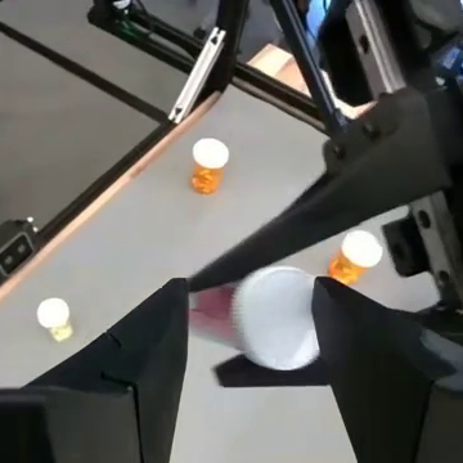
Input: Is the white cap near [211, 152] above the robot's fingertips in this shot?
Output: yes
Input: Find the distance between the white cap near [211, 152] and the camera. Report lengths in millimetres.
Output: 538 mm
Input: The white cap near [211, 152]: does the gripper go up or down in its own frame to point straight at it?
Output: down
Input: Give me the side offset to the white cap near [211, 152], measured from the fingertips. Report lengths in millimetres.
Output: left by 21 mm
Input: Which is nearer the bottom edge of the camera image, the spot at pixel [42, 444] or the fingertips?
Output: the spot at pixel [42, 444]
